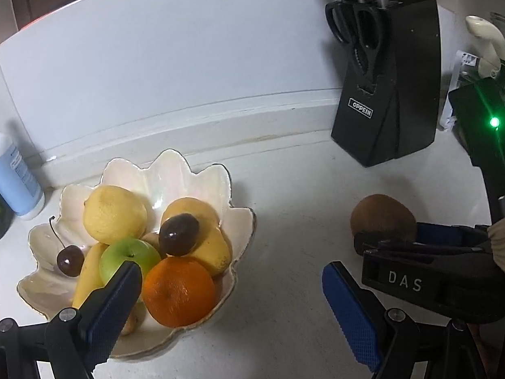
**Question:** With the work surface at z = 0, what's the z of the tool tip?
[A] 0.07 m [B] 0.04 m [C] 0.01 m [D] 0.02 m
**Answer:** [A]

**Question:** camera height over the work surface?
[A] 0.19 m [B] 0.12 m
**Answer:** [A]

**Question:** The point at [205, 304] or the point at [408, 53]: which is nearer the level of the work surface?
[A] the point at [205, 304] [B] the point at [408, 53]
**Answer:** [A]

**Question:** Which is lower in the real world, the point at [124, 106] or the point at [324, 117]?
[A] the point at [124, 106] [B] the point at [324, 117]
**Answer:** [B]

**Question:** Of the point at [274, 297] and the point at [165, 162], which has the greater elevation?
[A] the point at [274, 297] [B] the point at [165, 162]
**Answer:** [B]

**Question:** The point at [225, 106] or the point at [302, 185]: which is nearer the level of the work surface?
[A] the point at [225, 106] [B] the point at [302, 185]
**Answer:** [B]

